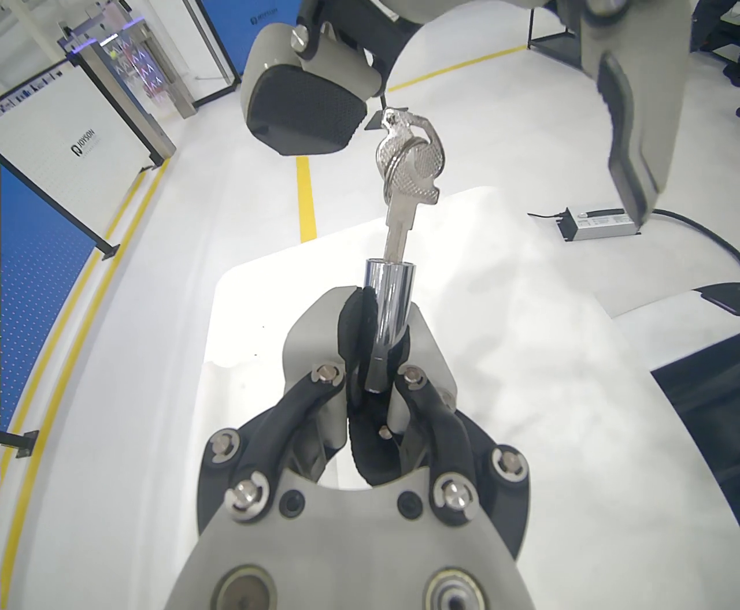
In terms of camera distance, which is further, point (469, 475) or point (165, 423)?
point (165, 423)

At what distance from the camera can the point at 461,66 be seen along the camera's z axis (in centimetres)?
231.0

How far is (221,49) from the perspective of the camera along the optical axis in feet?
12.03

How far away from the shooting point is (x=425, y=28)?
309.0 centimetres

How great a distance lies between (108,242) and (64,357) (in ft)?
3.73

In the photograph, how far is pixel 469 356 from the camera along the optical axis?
0.36m

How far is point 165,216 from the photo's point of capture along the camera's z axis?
2297 millimetres

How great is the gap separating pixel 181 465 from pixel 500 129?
2.44 m

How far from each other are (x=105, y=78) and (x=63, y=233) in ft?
6.00

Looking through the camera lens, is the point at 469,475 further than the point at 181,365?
No

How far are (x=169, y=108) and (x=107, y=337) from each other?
395.3 centimetres

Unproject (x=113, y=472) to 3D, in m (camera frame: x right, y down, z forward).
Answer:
(-1.034, 0.698, 1.107)

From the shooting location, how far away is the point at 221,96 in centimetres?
397.6

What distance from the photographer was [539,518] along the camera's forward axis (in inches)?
10.12

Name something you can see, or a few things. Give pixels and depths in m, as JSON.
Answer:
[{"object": "grey power adapter", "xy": [602, 221], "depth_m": 1.041}, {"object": "silver key", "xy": [408, 173], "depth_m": 0.098}]

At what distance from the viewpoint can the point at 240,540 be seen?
0.06 metres

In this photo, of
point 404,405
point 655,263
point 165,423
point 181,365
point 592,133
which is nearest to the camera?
point 404,405

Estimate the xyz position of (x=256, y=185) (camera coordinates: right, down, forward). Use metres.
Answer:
(-0.749, -0.956, 2.104)
